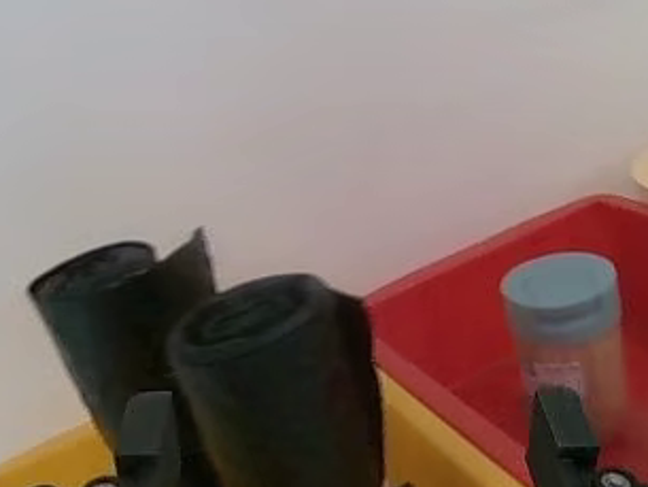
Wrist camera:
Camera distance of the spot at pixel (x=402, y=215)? The spot at pixel (x=402, y=215) sits about 19.2 inches away.
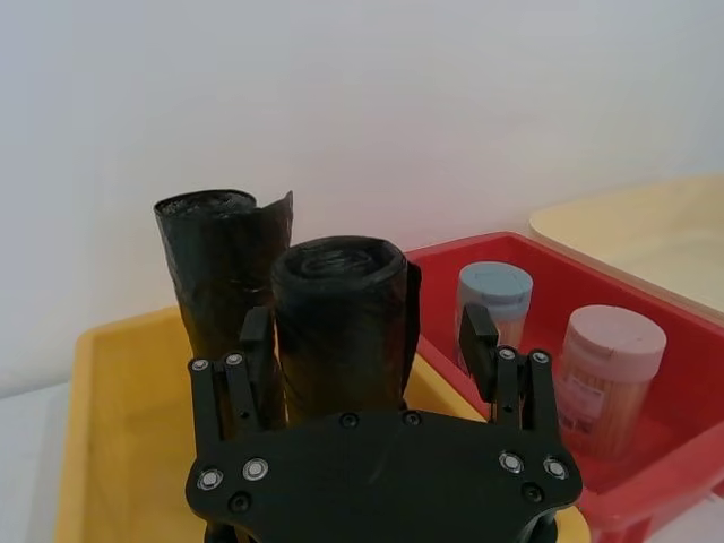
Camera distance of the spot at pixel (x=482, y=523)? The spot at pixel (x=482, y=523) sits about 3.5 inches away.
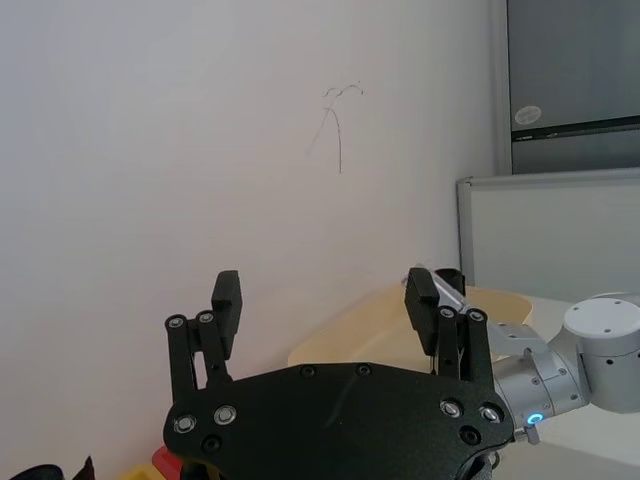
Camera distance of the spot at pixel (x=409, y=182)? The spot at pixel (x=409, y=182) sits about 33.6 inches away.
